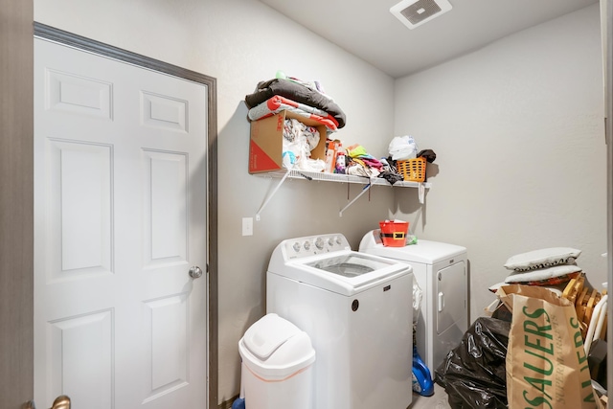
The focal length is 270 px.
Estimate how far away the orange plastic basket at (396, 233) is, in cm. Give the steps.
Endpoints: (379, 233), (407, 233)
Actual size ~ 23.8 cm
Size in the image = 407 - 379 = 28 px
Distance = focal length * actual size / size in the image = 270 * 23.8 / 28 = 229.5 cm
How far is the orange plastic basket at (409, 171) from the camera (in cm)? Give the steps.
Endpoints: (396, 168), (426, 168)
Actual size ~ 28.7 cm
Size in the image = 426 - 396 = 30 px
Distance = focal length * actual size / size in the image = 270 * 28.7 / 30 = 258.3 cm
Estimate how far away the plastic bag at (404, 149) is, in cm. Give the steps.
Endpoints: (388, 148), (416, 148)
Actual size ~ 27.3 cm
Size in the image = 416 - 388 = 28 px
Distance = focal length * actual size / size in the image = 270 * 27.3 / 28 = 263.2 cm
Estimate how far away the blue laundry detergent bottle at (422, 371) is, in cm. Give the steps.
Endpoints: (415, 345), (417, 393)
Actual size ~ 34.6 cm
Size in the image = sqrt((417 - 415)**2 + (393 - 345)**2) = 48 px
Distance = focal length * actual size / size in the image = 270 * 34.6 / 48 = 194.6 cm
